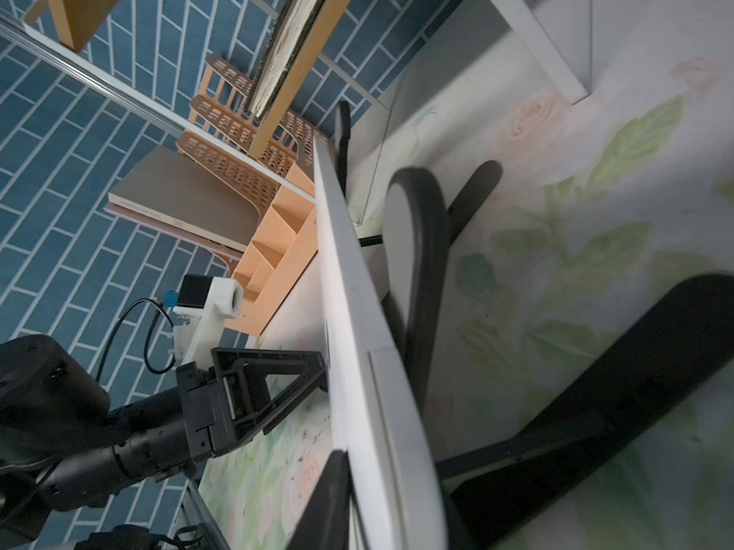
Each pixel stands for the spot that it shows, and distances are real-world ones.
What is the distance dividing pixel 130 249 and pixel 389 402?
0.819 meters

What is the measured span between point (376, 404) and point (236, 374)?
0.203 metres

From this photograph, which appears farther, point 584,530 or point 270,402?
point 270,402

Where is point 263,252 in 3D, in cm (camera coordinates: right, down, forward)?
(-19.2, -3.8, 57.7)

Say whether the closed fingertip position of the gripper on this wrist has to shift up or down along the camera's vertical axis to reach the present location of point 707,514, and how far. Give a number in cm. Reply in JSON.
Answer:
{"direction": "down", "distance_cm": 2.6}

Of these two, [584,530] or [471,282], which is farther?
[471,282]

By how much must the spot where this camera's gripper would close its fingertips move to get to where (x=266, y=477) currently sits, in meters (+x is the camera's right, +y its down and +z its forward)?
(-0.128, 0.185, 0.289)

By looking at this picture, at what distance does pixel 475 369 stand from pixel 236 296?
20.0 centimetres

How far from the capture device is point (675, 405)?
0.396 feet

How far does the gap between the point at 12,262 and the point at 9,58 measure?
1.288 feet

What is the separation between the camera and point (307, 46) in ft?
0.792

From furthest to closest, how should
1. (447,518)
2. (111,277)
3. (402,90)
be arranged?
(111,277), (402,90), (447,518)

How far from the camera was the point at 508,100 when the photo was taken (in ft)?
0.928

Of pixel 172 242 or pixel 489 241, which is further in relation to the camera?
pixel 172 242

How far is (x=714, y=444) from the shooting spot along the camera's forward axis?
0.362ft

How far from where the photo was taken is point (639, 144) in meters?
0.175

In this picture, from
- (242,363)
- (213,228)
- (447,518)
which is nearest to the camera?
(447,518)

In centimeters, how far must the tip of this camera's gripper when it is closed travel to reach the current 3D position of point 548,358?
12.6

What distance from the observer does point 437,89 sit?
0.409 meters

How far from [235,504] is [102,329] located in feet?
1.444

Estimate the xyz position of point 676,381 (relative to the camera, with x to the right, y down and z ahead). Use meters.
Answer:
(0.122, 0.039, 0.119)

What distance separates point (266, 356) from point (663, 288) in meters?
0.247

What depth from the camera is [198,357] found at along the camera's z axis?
24.0 cm

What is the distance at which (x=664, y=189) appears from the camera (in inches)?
6.15

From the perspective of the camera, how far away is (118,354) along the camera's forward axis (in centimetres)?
63.4

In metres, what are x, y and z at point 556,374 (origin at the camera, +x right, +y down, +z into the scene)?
(0.102, 0.050, 0.163)

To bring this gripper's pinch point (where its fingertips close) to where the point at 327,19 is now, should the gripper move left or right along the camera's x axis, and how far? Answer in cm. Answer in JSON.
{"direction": "left", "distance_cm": 2.9}
